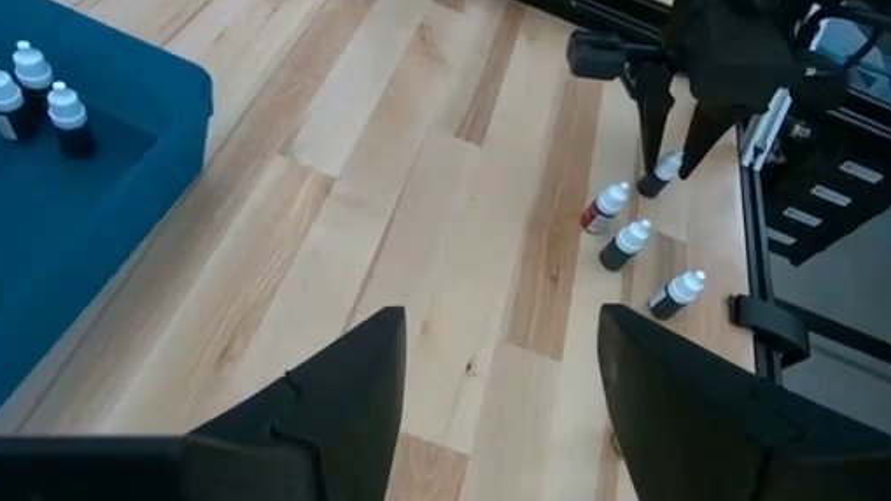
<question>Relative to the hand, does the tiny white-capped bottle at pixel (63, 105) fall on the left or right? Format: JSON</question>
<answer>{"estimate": "left"}</answer>
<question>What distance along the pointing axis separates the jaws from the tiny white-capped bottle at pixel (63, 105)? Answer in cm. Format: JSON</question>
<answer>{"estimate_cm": 22.3}</answer>
